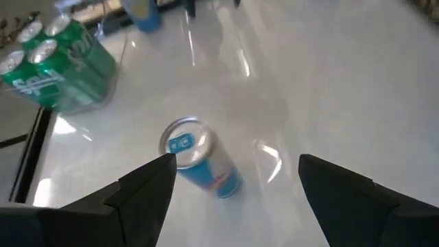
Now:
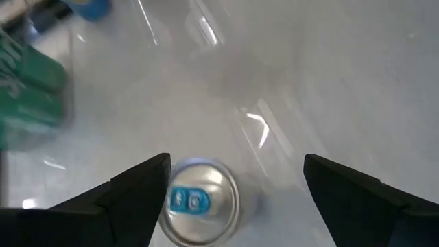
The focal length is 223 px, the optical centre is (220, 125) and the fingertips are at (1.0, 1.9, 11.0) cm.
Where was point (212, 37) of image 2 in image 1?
[246, 69]
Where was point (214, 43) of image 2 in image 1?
[246, 75]
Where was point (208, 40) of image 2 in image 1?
[242, 71]
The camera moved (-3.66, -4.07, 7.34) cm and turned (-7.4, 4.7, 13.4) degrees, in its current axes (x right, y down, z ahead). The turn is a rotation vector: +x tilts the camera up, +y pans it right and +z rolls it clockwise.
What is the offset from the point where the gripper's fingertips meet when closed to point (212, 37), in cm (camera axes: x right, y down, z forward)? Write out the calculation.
In image 1: (246, 69)
Lens distortion: small
Corrected for the turn = (246, 69) rotated by (7.4, -4.7, -13.4) degrees = (211, 35)
Shift in y = 35 - 37 = -2 px, too small to triangulate
Depth by eye ≈ 32.6 cm
Right of the camera = (x - centre x) * depth / focal length = (212 - 220) * 32.6 / 223 = -1.2 cm
Down from the camera = (y - centre y) * depth / focal length = (37 - 125) * 32.6 / 223 = -12.9 cm
From the fingertips = (right, down, depth) - fingertips = (-1.2, -12.9, 32.6) - (1.0, 1.9, 11.0) = (-2.2, -14.8, 21.6) cm
Between the fingers? no
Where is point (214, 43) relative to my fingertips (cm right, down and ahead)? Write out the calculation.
In image 1: (246, 75)
Lens distortion: small
Corrected for the turn = (246, 75) rotated by (7.4, -4.7, -13.4) degrees = (212, 41)
Shift in x = 212 - 214 = -2 px, too small to triangulate
Depth by eye ≈ 32.2 cm
Right of the camera = (x - centre x) * depth / focal length = (214 - 220) * 32.2 / 223 = -0.9 cm
Down from the camera = (y - centre y) * depth / focal length = (43 - 125) * 32.2 / 223 = -11.8 cm
From the fingertips = (right, down, depth) - fingertips = (-0.9, -11.8, 32.2) - (1.0, 1.9, 11.0) = (-1.9, -13.7, 21.2) cm
Between the fingers? no
